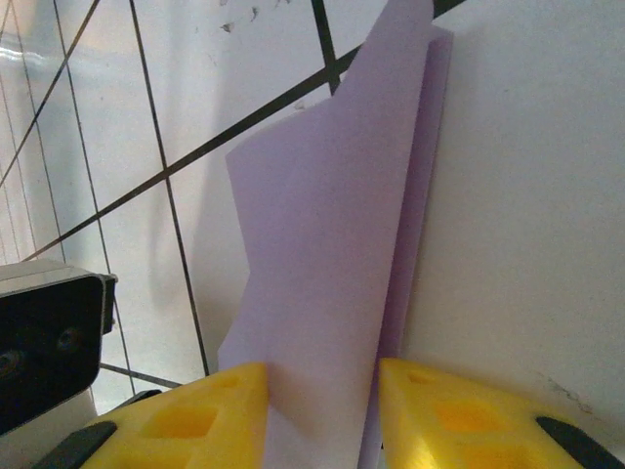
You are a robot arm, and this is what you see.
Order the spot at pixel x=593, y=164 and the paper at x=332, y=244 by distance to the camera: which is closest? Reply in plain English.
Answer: The spot at pixel x=593, y=164 sits closer.
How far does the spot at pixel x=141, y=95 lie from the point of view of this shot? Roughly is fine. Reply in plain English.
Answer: I'd say 175 millimeters.
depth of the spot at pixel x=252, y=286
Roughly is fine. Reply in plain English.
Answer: 131 millimeters or so.
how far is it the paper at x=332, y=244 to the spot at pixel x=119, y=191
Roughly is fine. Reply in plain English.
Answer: About 158 millimeters apart.
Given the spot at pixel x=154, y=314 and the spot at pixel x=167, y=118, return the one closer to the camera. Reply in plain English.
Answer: The spot at pixel x=167, y=118, I think.
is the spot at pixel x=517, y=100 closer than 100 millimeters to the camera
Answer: yes
